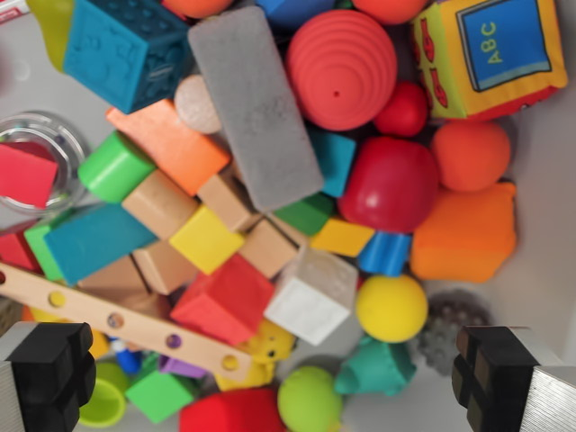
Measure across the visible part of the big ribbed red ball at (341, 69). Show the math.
Physical size ≈ 7.2 cm
Opposite edges: (292, 88), (394, 50)
Size in the image = √((394 - 292)² + (88 - 50)²) = 109 px
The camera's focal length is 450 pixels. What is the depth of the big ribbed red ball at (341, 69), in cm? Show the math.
Distance from the camera = focal length × physical size / size in the image = 450 × 7.2 / 109 = 29.7 cm
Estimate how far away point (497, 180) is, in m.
0.36
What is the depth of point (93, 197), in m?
0.39
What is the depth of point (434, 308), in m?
0.42
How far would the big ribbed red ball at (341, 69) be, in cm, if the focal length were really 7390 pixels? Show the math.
Distance from the camera = focal length × physical size / size in the image = 7390 × 7.2 / 109 = 488.1 cm
